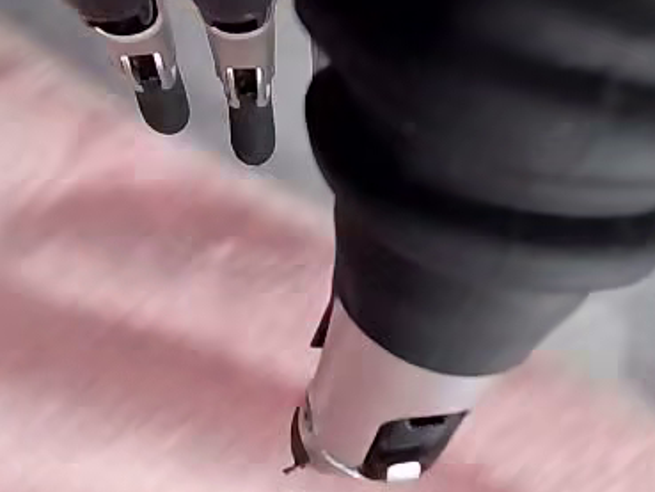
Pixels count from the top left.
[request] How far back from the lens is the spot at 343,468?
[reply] 9.7 cm
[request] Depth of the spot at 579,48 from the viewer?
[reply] 4.9 cm
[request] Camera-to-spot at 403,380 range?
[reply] 7.4 cm
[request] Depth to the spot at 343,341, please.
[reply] 7.7 cm
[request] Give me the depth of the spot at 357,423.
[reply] 8.3 cm
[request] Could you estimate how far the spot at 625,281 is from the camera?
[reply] 6.2 cm
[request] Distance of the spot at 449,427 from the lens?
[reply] 8.2 cm
